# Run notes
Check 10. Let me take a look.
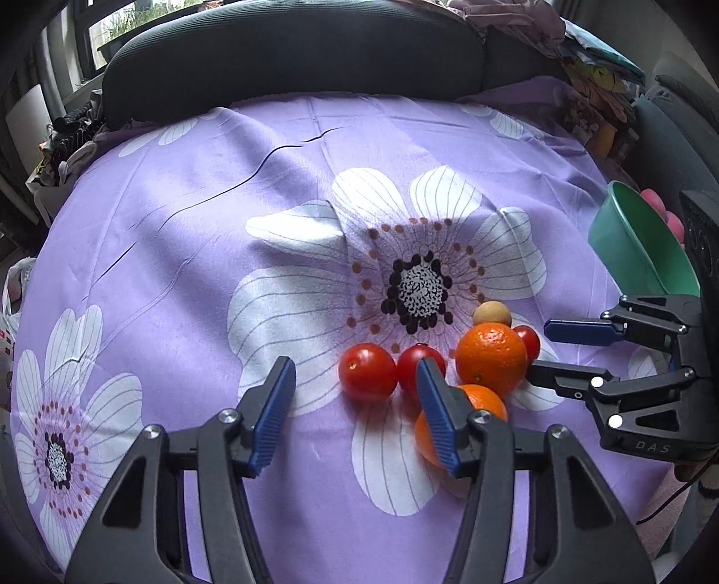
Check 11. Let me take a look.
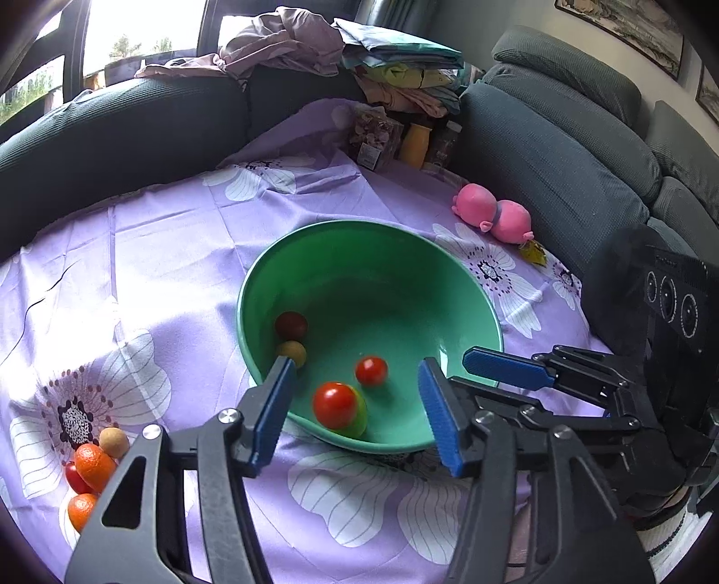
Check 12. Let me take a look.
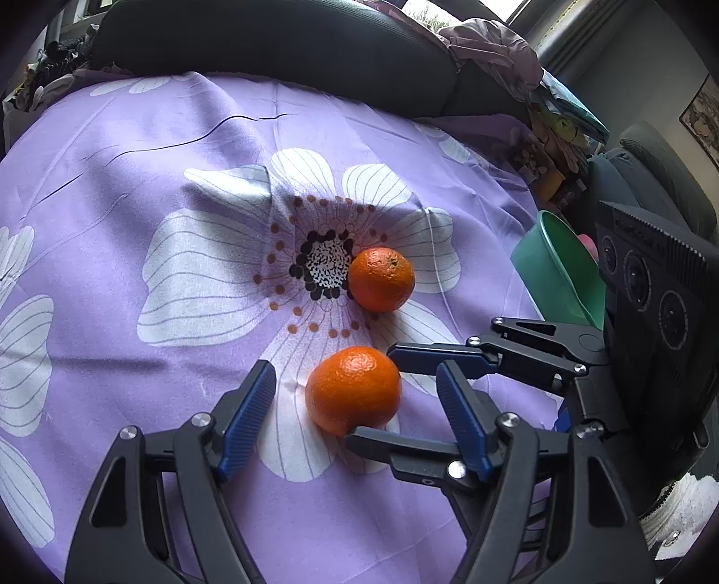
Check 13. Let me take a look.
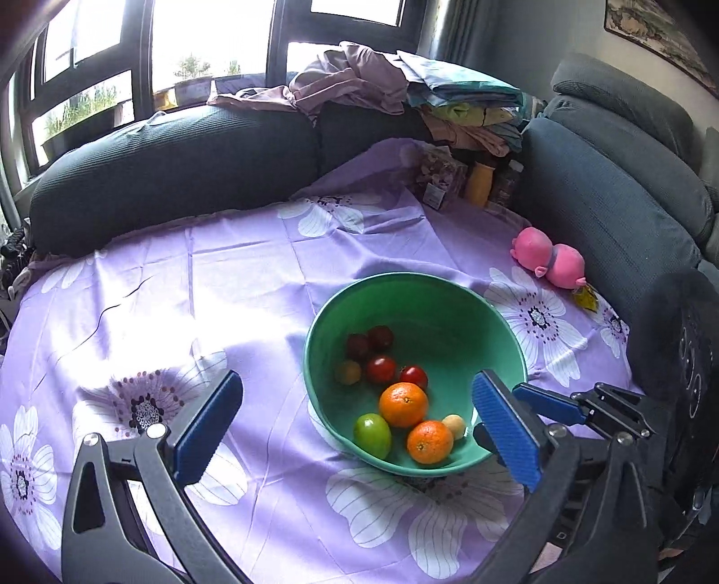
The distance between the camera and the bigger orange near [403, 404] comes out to 228 mm.
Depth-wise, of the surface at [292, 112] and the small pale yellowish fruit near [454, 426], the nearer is the small pale yellowish fruit near [454, 426].
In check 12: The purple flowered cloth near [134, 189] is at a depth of 122 mm.
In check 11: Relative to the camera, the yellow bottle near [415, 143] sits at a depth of 605 mm.
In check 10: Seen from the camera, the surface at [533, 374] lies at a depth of 136 mm.
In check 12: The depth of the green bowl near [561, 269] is 193 mm.
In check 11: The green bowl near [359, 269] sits 282 mm from the camera.
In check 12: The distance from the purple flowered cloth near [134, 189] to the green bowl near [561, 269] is 331 mm.
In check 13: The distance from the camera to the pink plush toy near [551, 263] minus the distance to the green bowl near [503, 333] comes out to 202 mm.
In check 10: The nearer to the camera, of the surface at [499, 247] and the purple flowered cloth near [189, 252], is the purple flowered cloth near [189, 252].
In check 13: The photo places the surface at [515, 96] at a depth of 454 mm.
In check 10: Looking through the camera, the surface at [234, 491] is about 46 mm away.
